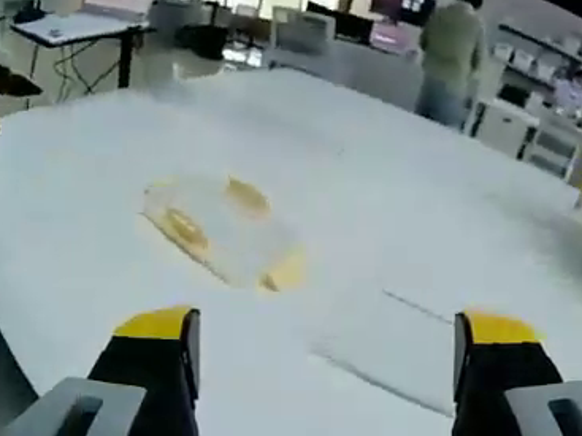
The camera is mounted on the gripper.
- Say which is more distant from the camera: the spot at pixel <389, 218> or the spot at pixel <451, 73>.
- Between the spot at pixel <451, 73> and the spot at pixel <389, 218>, the one that lies farther from the camera is the spot at pixel <451, 73>.
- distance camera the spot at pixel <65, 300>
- The distance from the camera to the spot at pixel <65, 300> is 9.2 in.
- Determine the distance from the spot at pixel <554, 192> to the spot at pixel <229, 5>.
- Between the spot at pixel <554, 192> and the spot at pixel <229, 5>, the distance is 226.5 in.
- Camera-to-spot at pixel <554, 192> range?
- The spot at pixel <554, 192> has a depth from the camera of 29.7 in.
